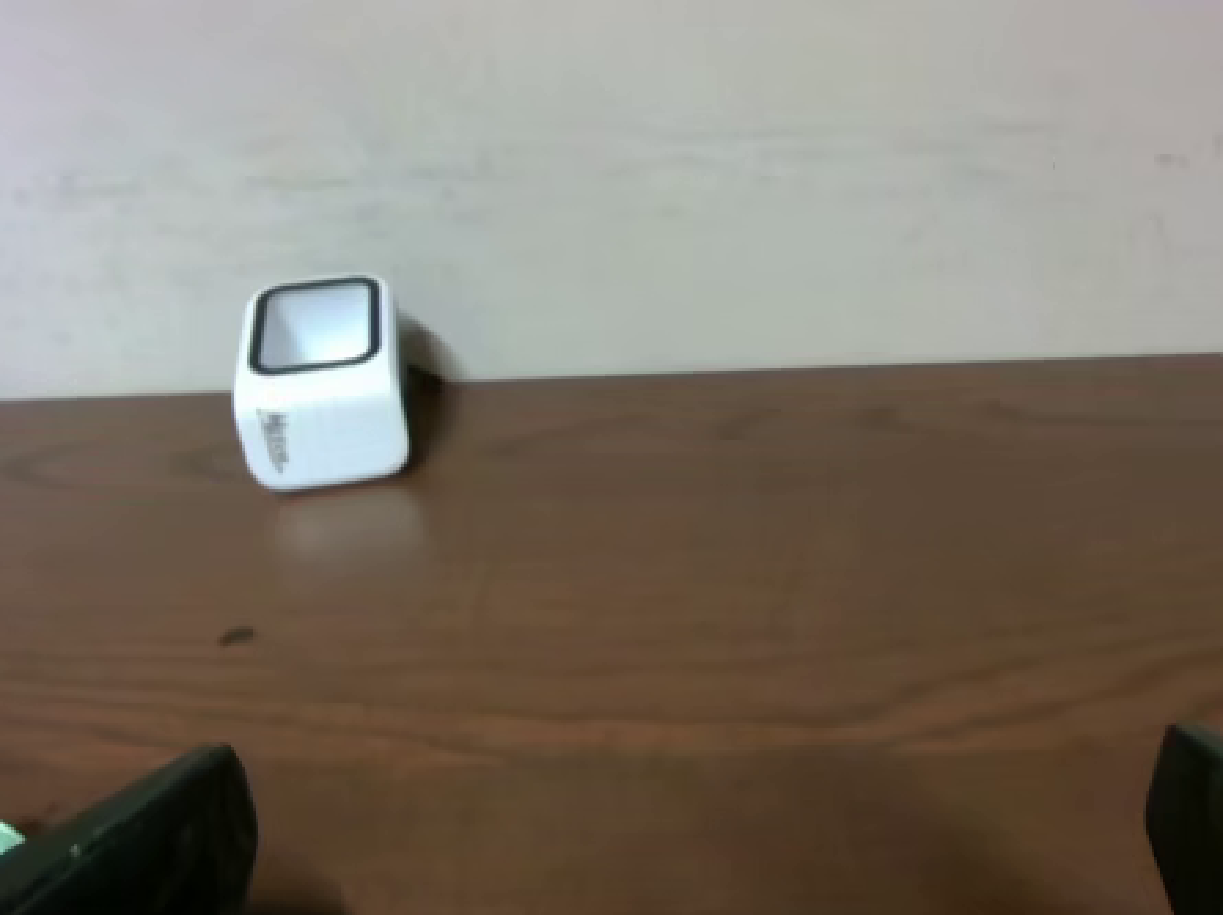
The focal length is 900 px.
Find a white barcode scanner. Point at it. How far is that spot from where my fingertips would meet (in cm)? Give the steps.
Where the fingertips would meet: pixel (682, 818), depth: about 9.5 cm
White barcode scanner: pixel (317, 375), depth: about 47.6 cm
Ahead = object depth - fingertip depth = 47.6 - 9.5 = 38.1 cm
Right of the fingertips: about -19.6 cm
Down from the fingertips: about -9.7 cm
Straight-line distance = sqrt(ahead^2 + right^2 + down^2) = sqrt(38.1^2 + (-19.6)^2 + (-9.7)^2) = 43.9 cm
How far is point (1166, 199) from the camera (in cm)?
53.1
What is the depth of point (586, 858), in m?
0.280
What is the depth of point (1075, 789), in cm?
29.0
